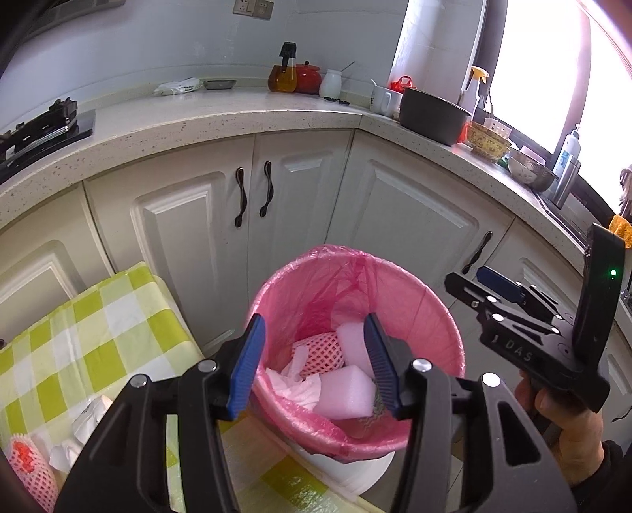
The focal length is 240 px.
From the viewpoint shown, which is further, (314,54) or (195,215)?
(314,54)

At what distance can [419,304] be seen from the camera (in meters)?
0.30

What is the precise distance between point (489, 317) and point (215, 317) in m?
0.62

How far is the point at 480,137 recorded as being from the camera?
517mm

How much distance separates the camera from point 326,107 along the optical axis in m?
0.47

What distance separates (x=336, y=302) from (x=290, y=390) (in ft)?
0.50

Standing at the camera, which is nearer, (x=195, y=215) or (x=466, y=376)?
(x=195, y=215)

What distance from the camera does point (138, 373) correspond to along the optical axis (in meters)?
0.20

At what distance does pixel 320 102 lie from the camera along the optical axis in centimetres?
56.2

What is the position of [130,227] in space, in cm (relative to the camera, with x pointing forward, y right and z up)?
(29.4, -28.3, 5.0)

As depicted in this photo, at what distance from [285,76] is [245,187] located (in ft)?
1.57

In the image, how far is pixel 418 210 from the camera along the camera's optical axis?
1.795ft

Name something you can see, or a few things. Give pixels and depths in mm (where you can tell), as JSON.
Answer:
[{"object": "red foam net", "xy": [28, 470]}, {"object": "crumpled paper towel", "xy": [294, 385]}, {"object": "pink bag", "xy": [431, 304], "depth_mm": 283}, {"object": "white foam block", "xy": [346, 391], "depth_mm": 272}, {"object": "green checked cloth", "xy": [99, 339]}]

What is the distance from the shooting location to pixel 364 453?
14.1cm

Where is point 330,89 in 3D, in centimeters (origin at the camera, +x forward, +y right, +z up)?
(67.4, 5.4, 57.2)

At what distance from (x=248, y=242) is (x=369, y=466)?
1.686ft

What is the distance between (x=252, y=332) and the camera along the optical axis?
10.2 cm

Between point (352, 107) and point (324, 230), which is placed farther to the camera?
point (324, 230)
